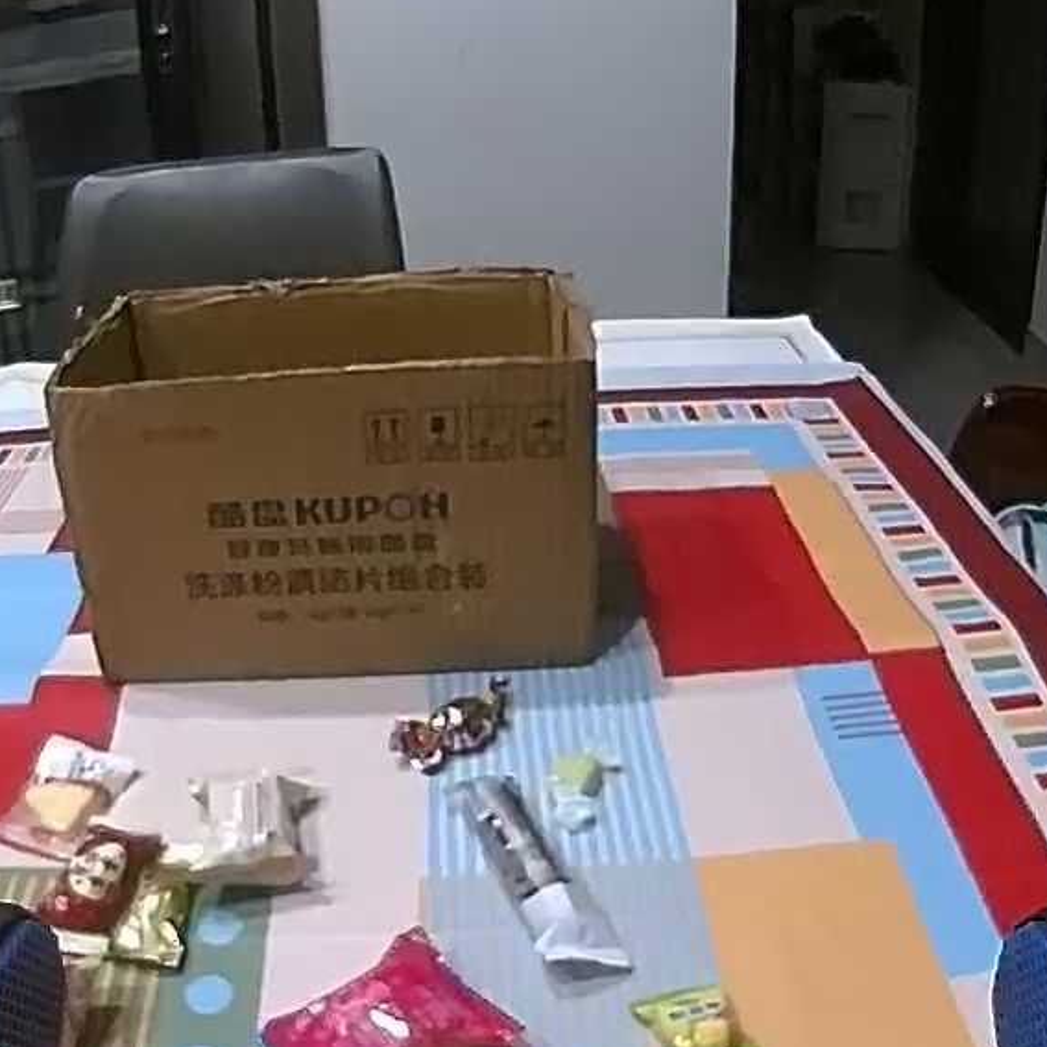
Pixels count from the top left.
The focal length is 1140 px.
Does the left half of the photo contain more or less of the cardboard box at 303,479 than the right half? more
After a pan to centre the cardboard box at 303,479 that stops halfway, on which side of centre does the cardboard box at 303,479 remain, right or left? left
